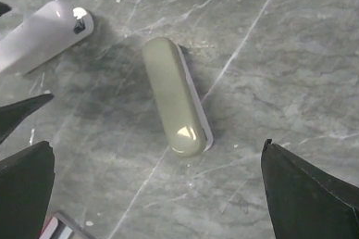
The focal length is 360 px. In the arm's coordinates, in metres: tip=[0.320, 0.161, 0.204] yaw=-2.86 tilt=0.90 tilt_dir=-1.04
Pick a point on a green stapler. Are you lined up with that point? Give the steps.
Green stapler: pixel (177, 93)
Going straight down, the gripper lands at: (229, 124)
Offset right in the picture ≈ -0.035 m
Offset up in the picture ≈ 0.027 m
Picture right, in the arm's axes = (cos(yaw), sin(yaw)) = (cos(-2.86), sin(-2.86)) = (-0.961, -0.278)
Picture up, in the arm's axes = (-sin(yaw), cos(yaw)) = (0.278, -0.961)
Move = offset right × picture right + offset up × picture up = -0.035 × (-0.961, -0.278) + 0.027 × (0.278, -0.961) = (0.041, -0.016) m
Goal = tip + move = (0.320, 0.161) + (0.041, -0.016) = (0.361, 0.145) m
Distance to move = √(0.041² + (-0.016)²) = 0.044 m
Lined up (within 0.02 m)? 0.044 ≥ 0.02, so no
